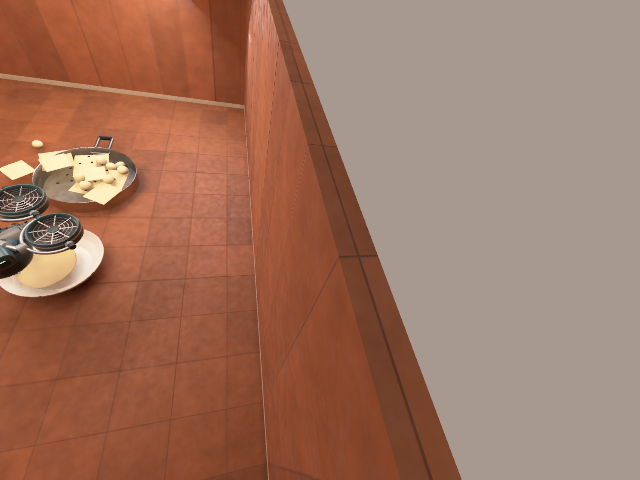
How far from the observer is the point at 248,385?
195.4 centimetres

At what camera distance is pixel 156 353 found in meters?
1.939

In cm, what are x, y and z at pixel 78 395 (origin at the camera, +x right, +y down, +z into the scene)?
(-150.8, 97.1, 170.4)

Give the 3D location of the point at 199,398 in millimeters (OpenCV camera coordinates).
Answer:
(-813, 1069, 1841)

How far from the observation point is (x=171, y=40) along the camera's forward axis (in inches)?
129.40

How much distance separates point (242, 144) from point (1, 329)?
279.0 centimetres

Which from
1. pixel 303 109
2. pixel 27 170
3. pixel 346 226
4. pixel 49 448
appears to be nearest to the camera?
pixel 346 226

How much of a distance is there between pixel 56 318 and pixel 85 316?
0.169m

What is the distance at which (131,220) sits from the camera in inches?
99.60

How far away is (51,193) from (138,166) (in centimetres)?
76.4

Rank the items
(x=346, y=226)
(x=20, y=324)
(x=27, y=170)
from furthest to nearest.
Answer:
(x=27, y=170) → (x=20, y=324) → (x=346, y=226)

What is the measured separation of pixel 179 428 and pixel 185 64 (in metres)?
3.974

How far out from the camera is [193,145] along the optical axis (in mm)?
3353

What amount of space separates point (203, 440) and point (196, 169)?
2589 millimetres

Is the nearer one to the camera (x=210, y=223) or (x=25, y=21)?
(x=210, y=223)

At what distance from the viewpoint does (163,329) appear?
2042mm

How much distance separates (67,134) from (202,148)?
4.475 feet

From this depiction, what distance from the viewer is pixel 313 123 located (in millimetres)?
755

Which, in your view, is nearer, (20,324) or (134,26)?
(20,324)

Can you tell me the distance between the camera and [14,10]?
283.9cm

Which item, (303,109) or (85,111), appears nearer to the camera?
(303,109)

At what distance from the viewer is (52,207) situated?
2422mm

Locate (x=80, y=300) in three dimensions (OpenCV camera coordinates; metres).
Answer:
(-1.780, 0.450, 2.028)
